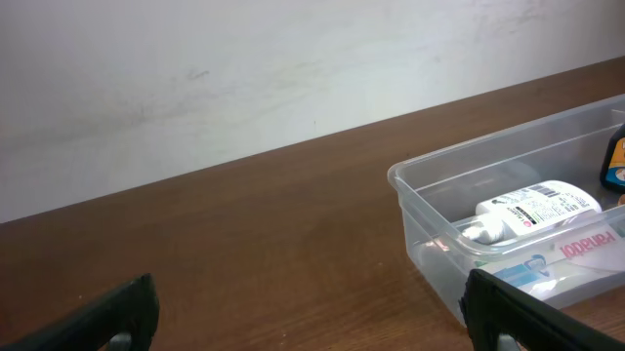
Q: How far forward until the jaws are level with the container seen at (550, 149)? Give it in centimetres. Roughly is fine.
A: 25
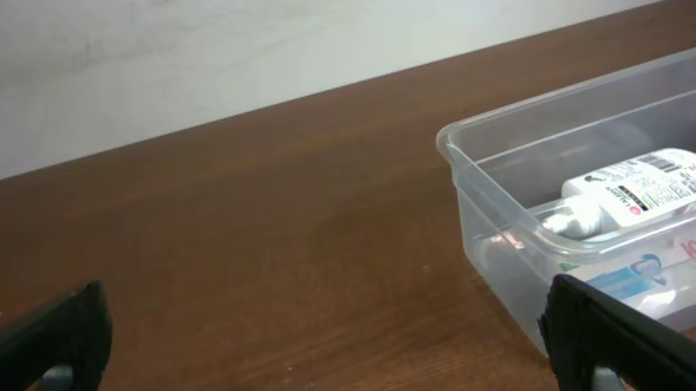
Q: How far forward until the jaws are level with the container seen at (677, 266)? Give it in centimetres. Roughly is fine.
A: 12
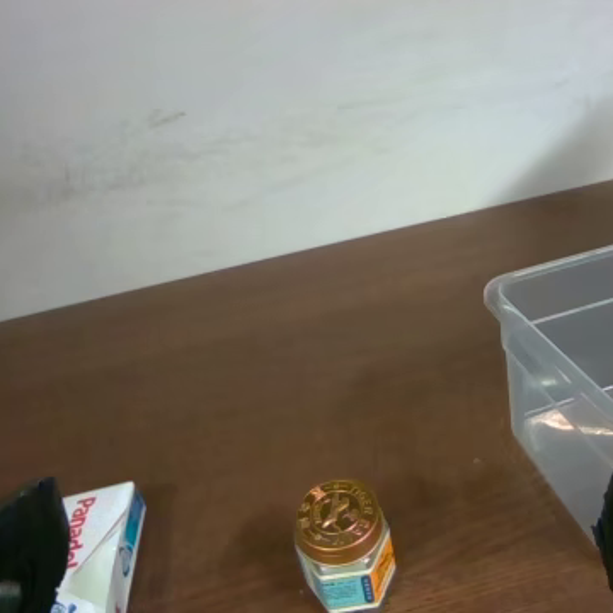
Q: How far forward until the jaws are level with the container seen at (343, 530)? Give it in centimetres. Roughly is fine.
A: 10
